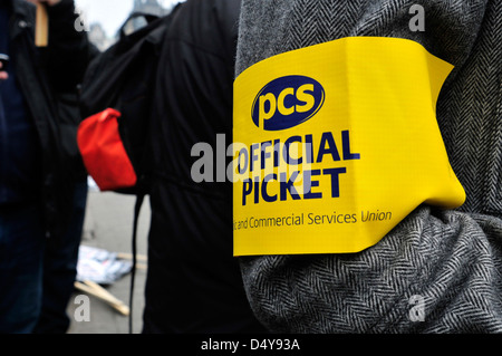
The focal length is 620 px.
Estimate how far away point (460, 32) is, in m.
1.482
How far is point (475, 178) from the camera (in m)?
1.539
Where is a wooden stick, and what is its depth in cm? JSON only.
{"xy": [103, 296], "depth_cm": 371.2}
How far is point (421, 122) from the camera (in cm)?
145.8
